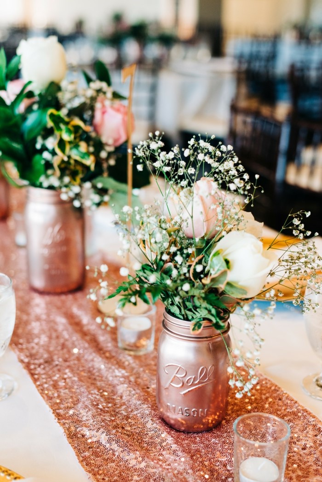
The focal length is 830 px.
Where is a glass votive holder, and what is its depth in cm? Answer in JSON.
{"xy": [136, 329], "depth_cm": 113.8}
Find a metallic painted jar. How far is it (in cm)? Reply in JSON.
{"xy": [192, 375], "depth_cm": 93.4}
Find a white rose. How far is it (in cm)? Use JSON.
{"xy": [246, 261], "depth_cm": 85.9}
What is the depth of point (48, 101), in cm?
122.9
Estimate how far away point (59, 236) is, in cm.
127.0
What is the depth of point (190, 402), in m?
0.943
